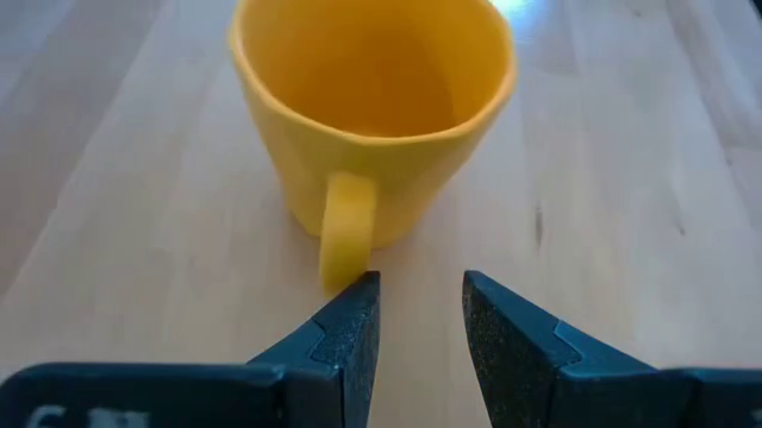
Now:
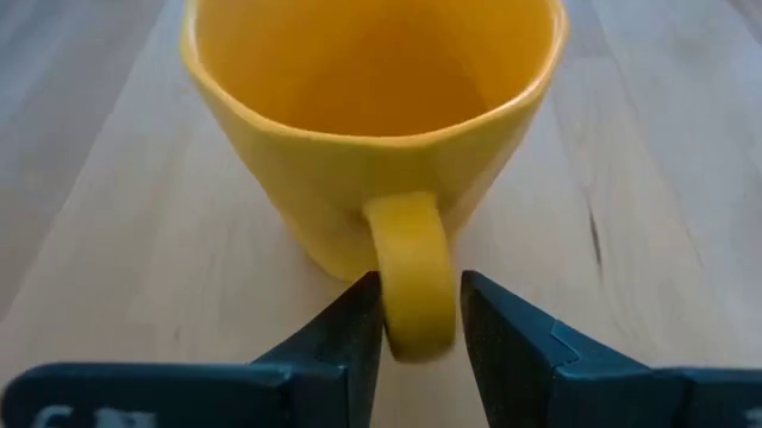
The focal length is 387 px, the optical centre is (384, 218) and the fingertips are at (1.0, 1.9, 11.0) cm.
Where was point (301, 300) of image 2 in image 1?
[286, 250]
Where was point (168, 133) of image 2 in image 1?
[189, 87]
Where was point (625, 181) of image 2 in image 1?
[567, 184]
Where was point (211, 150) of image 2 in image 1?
[227, 107]
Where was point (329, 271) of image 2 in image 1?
[307, 230]
